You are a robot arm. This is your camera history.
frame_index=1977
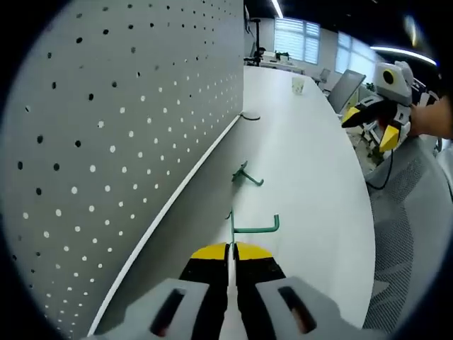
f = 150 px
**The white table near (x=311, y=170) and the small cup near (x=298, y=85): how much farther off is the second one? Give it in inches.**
Roughly 13.4 inches

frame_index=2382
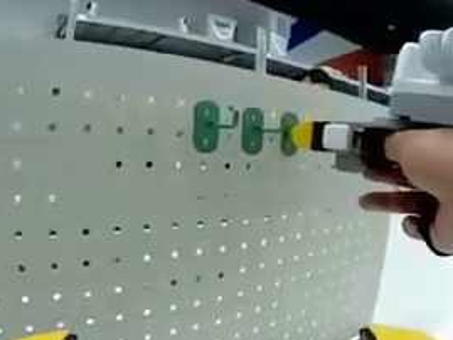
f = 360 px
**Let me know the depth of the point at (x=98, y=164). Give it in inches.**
Roughly 9.9 inches

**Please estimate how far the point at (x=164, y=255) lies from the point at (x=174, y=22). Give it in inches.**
Roughly 118.0 inches

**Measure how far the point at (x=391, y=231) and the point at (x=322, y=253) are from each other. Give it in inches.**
Roughly 40.4 inches

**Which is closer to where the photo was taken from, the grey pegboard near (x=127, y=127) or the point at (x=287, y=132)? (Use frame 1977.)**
The grey pegboard near (x=127, y=127)

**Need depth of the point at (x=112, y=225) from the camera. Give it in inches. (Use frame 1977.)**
Roughly 4.5 inches

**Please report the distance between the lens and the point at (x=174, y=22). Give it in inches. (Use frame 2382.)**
Roughly 115.3 inches

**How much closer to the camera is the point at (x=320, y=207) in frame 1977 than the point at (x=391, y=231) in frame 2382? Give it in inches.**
42.5 inches

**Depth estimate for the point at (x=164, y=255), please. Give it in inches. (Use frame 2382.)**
Roughly 11.5 inches

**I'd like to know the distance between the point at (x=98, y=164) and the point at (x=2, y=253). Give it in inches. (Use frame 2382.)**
Roughly 3.9 inches

